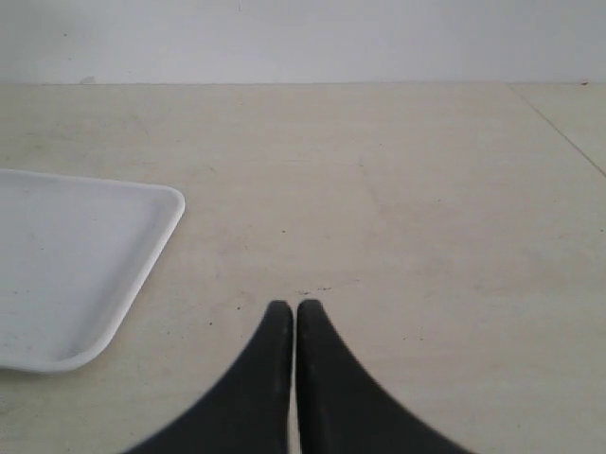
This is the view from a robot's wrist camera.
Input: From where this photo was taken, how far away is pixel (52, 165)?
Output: 47.7 cm
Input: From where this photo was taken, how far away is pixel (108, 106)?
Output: 59.1 cm
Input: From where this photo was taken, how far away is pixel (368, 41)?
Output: 61.3 cm
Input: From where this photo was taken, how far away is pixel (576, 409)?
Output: 27.6 cm
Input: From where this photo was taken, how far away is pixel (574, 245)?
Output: 39.0 cm
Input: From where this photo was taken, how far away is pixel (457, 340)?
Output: 31.3 cm
